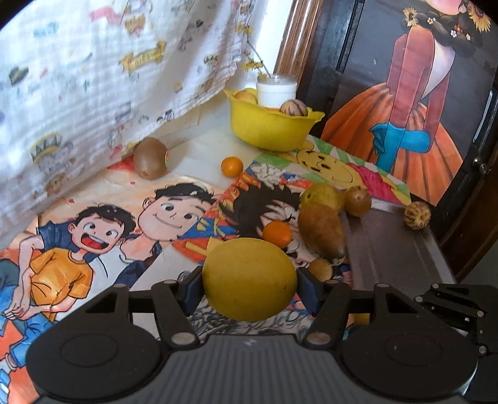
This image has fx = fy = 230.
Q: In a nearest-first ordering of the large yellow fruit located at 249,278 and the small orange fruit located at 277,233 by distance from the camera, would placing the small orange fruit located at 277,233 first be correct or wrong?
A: wrong
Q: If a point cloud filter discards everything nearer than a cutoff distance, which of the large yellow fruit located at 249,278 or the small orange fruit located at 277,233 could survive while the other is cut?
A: the small orange fruit
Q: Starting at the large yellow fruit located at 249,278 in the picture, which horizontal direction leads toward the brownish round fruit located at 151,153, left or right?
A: left
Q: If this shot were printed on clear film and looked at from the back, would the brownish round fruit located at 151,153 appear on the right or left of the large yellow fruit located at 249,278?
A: right
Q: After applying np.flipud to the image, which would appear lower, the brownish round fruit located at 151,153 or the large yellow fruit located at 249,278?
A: the brownish round fruit
